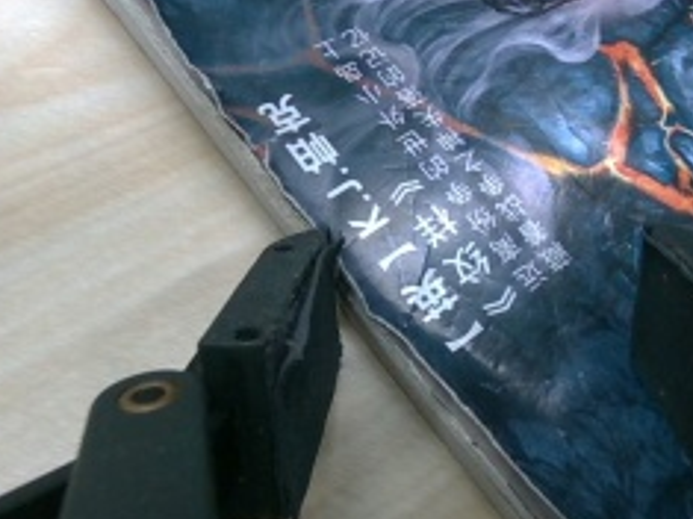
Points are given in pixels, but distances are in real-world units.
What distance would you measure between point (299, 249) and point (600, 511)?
0.053m

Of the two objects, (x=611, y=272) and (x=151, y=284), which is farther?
(x=151, y=284)

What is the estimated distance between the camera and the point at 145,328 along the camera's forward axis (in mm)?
113

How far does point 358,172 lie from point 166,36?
47mm

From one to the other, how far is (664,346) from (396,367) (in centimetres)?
3.7

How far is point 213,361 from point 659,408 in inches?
2.42

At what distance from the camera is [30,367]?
11.0 centimetres

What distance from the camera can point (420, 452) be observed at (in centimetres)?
10.3

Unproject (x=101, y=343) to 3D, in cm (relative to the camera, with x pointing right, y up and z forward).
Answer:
(-3.9, -1.4, 11.2)

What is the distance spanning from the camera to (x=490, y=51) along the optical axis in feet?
0.385

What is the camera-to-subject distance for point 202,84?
115mm

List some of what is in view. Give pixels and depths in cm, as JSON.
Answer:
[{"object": "book", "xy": [638, 128], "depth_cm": 11.0}]

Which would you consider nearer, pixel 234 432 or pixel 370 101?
pixel 234 432

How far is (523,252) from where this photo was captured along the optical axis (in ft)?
0.318

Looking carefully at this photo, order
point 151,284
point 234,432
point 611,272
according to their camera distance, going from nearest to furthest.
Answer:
point 234,432, point 611,272, point 151,284

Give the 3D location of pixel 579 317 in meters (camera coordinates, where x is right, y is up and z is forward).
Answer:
(0.035, -0.009, 0.092)

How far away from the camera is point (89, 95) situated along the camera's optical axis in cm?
13.1

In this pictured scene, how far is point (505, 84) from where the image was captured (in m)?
0.114
